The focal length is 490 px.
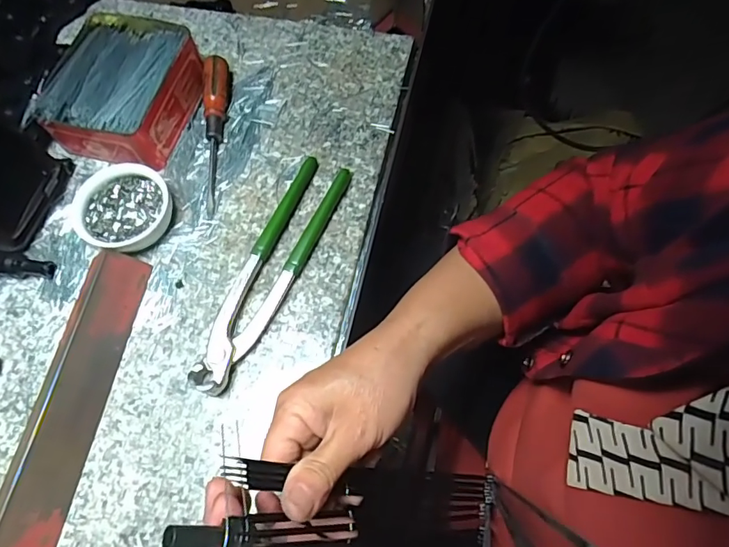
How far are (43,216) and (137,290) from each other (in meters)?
0.116

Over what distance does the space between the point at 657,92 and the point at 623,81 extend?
0.114m

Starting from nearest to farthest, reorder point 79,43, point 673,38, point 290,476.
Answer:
point 290,476, point 79,43, point 673,38

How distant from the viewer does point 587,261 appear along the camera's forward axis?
34.5 cm

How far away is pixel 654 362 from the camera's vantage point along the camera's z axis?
239 mm

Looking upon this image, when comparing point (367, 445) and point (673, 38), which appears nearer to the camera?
point (367, 445)

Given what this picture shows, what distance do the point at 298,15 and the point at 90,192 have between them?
0.989ft

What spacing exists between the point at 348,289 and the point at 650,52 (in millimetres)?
1215

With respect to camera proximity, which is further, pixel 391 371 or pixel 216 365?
pixel 216 365

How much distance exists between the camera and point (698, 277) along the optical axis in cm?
23.1

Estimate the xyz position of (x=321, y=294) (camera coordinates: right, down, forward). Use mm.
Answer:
(-32, 16, 371)

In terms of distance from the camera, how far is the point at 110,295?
1.186 feet

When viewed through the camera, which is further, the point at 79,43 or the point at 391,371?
the point at 79,43

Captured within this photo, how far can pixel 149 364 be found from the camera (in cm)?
35.7

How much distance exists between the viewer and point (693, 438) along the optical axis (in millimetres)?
212

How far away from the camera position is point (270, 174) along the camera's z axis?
0.419 m

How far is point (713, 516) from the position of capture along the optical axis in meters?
0.205

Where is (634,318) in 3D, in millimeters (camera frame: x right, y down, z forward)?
(144, 24, 263)

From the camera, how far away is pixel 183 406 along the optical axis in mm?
344

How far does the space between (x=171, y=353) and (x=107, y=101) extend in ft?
0.720

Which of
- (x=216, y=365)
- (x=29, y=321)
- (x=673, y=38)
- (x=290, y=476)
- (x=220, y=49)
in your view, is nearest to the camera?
(x=290, y=476)

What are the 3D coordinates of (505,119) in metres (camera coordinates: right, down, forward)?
(0.341, -0.372, 1.193)

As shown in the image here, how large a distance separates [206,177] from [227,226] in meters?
0.051
